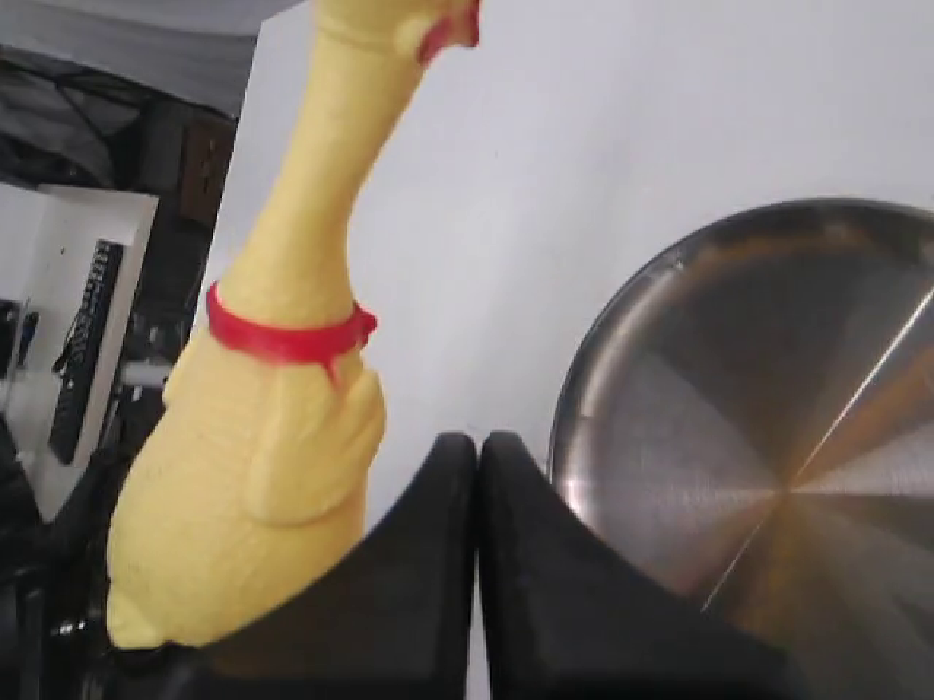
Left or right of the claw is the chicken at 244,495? left
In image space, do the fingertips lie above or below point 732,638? above
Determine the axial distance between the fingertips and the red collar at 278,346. 13.9 centimetres
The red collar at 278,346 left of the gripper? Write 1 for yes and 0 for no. 1
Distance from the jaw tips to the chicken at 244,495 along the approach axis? 13.4 centimetres
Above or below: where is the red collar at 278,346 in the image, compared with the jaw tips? above
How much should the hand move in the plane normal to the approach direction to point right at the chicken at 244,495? left: 8.4 centimetres / down: 8.4 centimetres
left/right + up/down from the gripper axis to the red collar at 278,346 left: 6.8 centimetres / down: 2.5 centimetres
